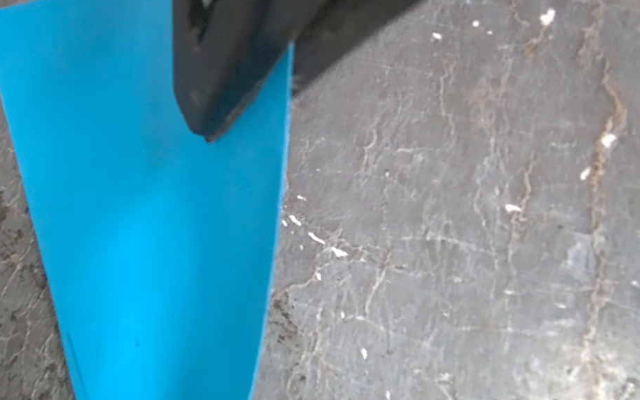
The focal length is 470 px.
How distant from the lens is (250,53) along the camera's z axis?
0.07 metres

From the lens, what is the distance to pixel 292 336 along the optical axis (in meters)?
0.11

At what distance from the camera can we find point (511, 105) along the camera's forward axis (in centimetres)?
14.5

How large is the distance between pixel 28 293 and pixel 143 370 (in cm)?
3.9

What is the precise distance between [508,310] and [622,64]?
0.08 meters

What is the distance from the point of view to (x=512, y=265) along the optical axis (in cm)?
12.4

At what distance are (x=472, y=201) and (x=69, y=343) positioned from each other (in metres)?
0.11

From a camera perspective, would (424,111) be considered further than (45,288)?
Yes

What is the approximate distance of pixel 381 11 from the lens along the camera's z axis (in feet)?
0.22

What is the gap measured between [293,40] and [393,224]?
6.8 centimetres

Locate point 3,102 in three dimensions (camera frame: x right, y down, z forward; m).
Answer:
(-0.099, -0.030, 0.131)

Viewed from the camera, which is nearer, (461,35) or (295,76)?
(295,76)

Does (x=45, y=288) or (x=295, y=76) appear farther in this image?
(x=45, y=288)

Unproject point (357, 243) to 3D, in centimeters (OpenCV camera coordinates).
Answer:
(0.8, 1.0, 12.3)

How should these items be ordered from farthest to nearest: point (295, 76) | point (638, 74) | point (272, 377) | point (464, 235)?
point (638, 74) → point (464, 235) → point (272, 377) → point (295, 76)

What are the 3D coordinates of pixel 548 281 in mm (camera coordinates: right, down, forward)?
(51, 18, 124)

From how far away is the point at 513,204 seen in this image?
132 millimetres

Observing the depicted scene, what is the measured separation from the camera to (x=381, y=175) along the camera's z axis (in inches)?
5.20

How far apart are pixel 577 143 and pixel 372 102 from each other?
0.05 metres

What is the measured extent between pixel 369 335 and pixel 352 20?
0.07 metres

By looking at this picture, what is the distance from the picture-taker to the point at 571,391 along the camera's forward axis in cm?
11.3

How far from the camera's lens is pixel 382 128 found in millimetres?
139

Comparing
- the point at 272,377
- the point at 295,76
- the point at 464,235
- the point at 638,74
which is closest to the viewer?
the point at 295,76
